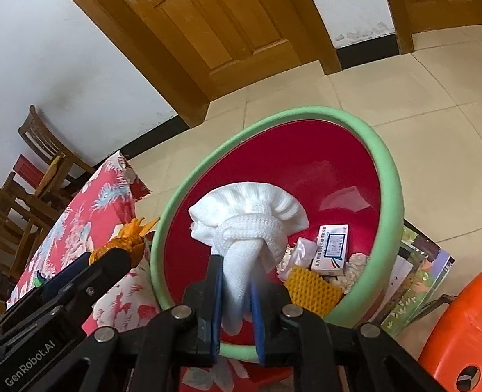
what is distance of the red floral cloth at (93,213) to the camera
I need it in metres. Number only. 0.358
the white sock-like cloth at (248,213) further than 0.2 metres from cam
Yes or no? No
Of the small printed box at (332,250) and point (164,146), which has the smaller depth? small printed box at (332,250)
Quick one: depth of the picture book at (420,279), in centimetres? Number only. 30.5
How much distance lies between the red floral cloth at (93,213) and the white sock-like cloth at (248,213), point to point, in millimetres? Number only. 339
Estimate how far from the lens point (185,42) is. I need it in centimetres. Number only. 128.2
